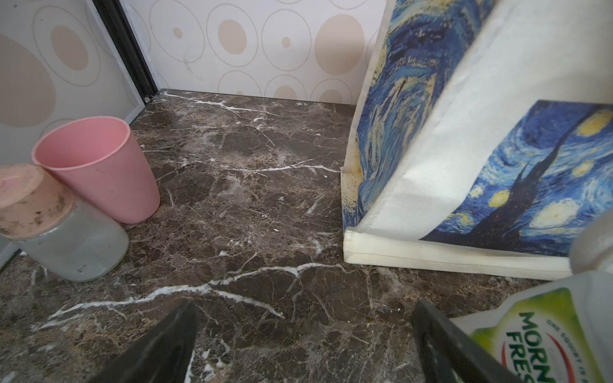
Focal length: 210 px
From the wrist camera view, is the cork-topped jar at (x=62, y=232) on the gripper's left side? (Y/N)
Y
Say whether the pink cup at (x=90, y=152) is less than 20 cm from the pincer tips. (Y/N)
N
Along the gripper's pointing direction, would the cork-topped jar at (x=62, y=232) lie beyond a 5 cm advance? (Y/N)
Y
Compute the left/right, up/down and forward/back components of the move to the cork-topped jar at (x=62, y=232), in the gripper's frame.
left by 21.2 cm, down by 2.7 cm and forward by 9.0 cm
